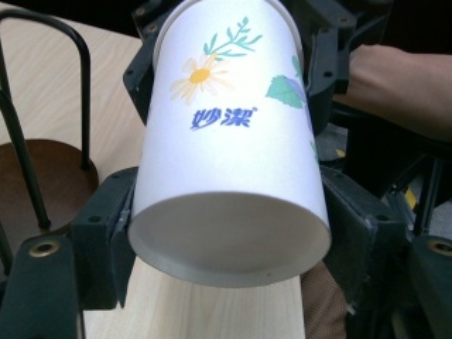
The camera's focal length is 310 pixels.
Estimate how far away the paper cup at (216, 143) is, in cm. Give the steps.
Real size ≈ 4.0 cm
Edge pixels: (144, 143), (314, 143)
Size in the image = 314 − 144 = 170 px
Distance = focal length × real size / size in the image = 310 × 4.0 / 170 = 7.3 cm
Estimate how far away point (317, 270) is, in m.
0.32
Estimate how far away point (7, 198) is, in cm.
23.0
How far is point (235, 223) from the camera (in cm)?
6.5
